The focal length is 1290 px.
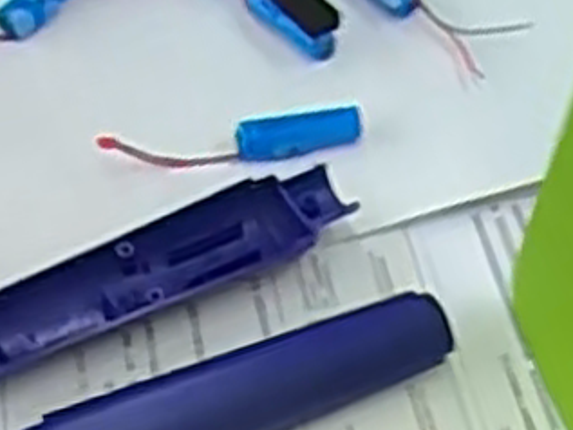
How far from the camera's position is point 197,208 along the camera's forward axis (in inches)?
18.66

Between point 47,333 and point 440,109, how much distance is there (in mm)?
188

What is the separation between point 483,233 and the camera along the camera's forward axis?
1.629ft

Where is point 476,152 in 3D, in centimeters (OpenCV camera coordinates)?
(7.8, -2.6, 53.4)

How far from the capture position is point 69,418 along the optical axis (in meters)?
0.416

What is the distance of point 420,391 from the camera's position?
43.9 cm

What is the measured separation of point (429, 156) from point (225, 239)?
10.6cm

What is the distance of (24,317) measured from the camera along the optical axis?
1.482 ft

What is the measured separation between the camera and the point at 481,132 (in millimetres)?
535

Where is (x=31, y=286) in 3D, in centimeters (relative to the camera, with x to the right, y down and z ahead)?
(-9.0, 2.5, 45.7)

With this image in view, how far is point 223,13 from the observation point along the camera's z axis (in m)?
0.554

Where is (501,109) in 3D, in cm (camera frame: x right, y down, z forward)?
(8.9, -4.4, 53.4)

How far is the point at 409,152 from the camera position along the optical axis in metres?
0.526

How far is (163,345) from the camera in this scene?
0.447m
